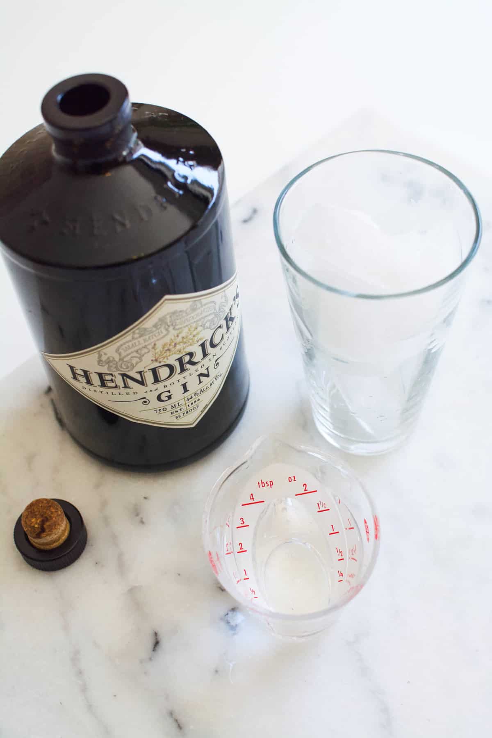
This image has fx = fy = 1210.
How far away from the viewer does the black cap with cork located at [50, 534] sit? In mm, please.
approx. 523 millimeters

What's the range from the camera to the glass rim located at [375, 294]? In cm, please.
approx. 48.2 centimeters

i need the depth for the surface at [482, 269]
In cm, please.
approx. 62.0 centimeters

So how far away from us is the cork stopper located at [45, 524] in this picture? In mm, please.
approx. 522 millimeters

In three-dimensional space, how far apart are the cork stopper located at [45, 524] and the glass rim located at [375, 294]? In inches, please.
approx. 6.8 inches

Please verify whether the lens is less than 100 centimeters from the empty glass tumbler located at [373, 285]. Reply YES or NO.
YES

